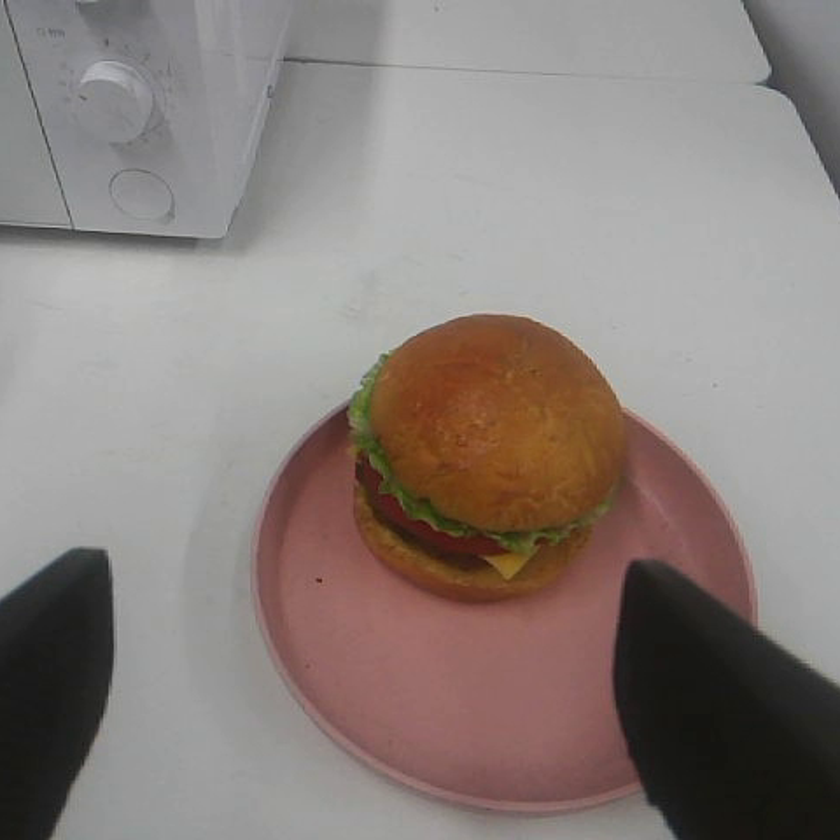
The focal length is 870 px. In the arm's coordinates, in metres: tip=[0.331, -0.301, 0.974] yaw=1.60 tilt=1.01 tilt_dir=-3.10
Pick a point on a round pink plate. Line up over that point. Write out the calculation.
Round pink plate: at (496, 692)
Spot straight below the gripper: below the image
Offset right in the image ≈ 0.048 m
Offset up in the image ≈ 0.065 m
Image right, in the arm's axes = (cos(yaw), sin(yaw)) = (cos(1.60), sin(1.60)) = (-0.029, 1.000)
Image up, in the arm's axes = (-sin(yaw), cos(yaw)) = (-1.000, -0.029)
Move = offset right × image right + offset up × image up = 0.048 × (-0.029, 1.000) + 0.065 × (-1.000, -0.029) = (-0.066, 0.046) m
Goal = tip + move = (0.331, -0.301) + (-0.066, 0.046) = (0.265, -0.255) m
Distance to move = √((-0.066)² + 0.046²) = 0.080 m
Lined up before moving (within 0.02 m)? 0.080 ≥ 0.02, so no
